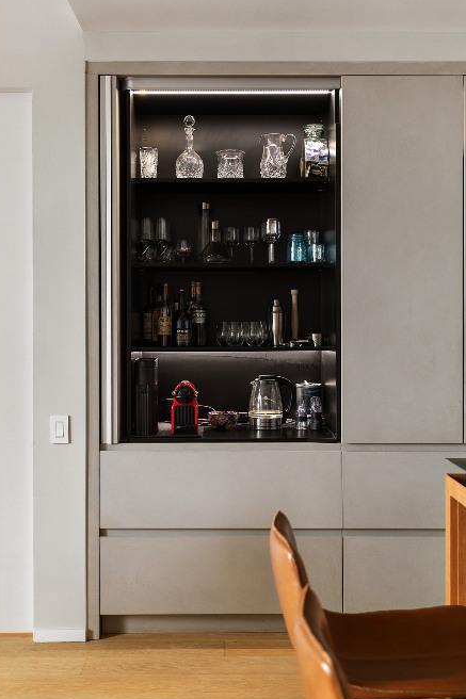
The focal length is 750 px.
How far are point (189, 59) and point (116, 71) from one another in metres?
0.31

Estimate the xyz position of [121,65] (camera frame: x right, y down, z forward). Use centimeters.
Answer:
(-46, -118, 309)

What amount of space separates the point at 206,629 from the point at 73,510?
0.75 meters

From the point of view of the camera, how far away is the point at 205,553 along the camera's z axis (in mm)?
3124

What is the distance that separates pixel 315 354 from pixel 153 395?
33.7 inches

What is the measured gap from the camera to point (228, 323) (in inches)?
133

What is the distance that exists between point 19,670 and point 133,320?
1.45m

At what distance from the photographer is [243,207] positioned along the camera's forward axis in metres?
3.60

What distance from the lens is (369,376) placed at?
312 centimetres

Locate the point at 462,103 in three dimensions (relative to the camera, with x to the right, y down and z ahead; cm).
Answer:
(95, -102, 310)

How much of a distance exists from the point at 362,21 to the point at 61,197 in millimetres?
1416

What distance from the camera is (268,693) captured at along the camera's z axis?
2.69 meters

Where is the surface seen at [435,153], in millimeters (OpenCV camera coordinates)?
(838, -809, 3103)

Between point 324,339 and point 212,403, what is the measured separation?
63 cm

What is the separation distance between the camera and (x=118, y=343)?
3.17 m

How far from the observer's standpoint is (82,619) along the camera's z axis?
10.3 feet

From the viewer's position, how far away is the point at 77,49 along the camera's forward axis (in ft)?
10.2

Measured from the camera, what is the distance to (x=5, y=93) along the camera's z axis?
10.4ft
